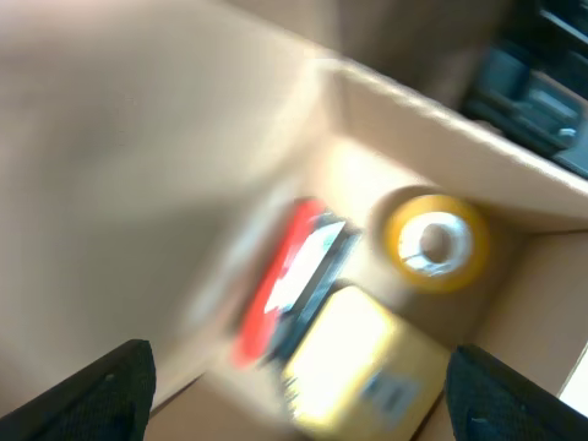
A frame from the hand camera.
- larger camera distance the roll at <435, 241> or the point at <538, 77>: roll at <435, 241>
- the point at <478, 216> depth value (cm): 23.7
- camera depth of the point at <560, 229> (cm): 19.8
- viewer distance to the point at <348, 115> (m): 0.214
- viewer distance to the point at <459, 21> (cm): 25.5
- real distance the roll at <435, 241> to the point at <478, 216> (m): 0.029
